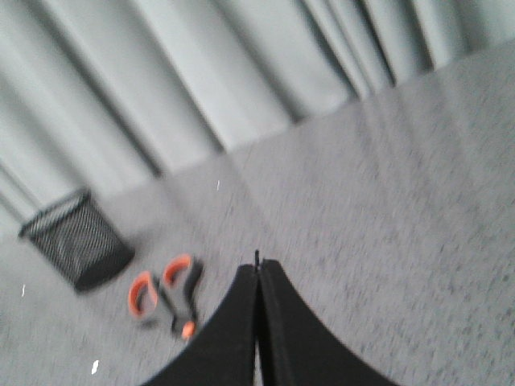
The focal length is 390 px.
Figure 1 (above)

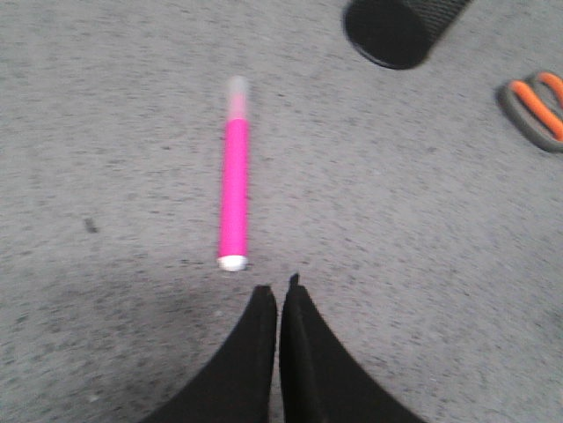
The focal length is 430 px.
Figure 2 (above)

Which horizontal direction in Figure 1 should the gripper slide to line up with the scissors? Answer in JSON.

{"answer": "left"}

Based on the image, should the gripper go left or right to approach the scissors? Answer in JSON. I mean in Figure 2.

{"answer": "right"}

